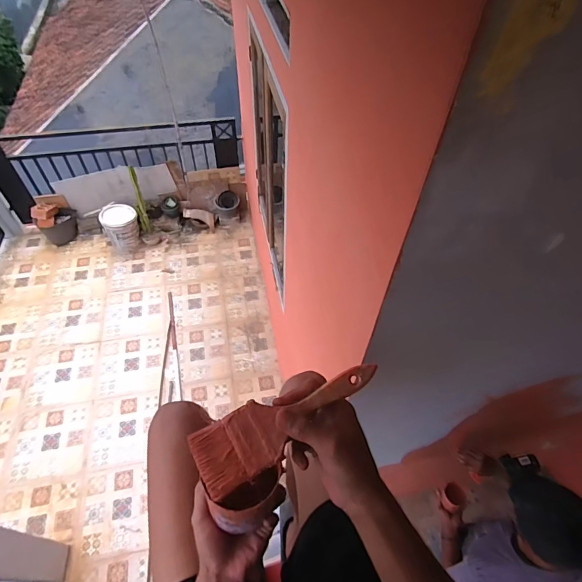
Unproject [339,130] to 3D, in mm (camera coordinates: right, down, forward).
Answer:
(157, -523, 1280)

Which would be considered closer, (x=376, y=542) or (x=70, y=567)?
(x=376, y=542)

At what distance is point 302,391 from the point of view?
0.411 meters

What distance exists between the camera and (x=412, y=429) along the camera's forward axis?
66.70 inches

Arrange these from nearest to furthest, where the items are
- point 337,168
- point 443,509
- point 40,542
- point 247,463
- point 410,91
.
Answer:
point 247,463 → point 410,91 → point 337,168 → point 443,509 → point 40,542

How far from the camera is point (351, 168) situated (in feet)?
4.232

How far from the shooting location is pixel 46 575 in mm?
2089

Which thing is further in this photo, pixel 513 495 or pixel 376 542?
pixel 513 495

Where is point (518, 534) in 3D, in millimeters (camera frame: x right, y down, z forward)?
(648, 694, 1120)

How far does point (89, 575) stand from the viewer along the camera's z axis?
85.81 inches

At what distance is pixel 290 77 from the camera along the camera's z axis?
4.334ft

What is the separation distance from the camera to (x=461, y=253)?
51.44 inches

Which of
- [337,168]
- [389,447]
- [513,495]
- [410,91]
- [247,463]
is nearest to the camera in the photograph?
[247,463]

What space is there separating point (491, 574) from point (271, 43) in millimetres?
1957

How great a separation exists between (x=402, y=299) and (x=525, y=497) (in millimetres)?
722

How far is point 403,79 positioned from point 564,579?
1375mm

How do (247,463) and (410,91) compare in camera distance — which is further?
(410,91)

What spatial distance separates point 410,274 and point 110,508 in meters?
2.298

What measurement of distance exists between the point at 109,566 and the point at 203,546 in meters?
2.358

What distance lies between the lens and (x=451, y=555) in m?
1.499

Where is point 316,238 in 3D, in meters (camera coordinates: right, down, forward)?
(0.101, -0.206, 1.546)

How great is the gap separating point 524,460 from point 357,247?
2.739ft

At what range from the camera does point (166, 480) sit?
58.0 cm
